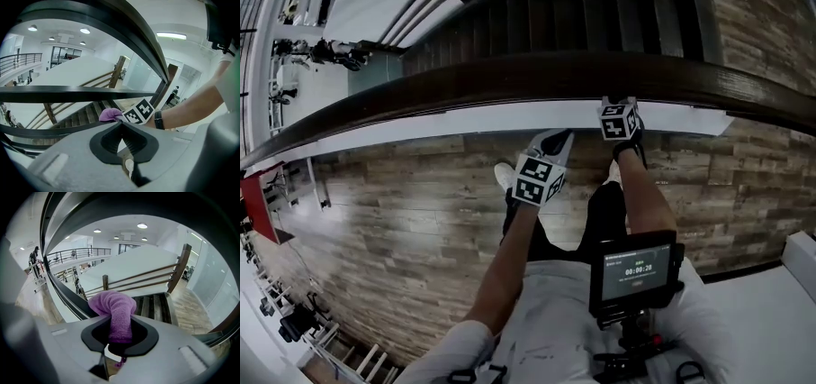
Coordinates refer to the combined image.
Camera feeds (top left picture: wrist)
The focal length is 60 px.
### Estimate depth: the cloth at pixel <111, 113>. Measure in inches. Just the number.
11

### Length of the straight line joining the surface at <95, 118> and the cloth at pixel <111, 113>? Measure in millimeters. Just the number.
1335

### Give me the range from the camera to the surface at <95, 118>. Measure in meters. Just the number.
1.34

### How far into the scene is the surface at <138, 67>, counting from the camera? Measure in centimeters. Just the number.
311

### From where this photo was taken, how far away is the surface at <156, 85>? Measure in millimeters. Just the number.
2409

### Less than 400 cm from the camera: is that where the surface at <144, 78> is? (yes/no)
yes

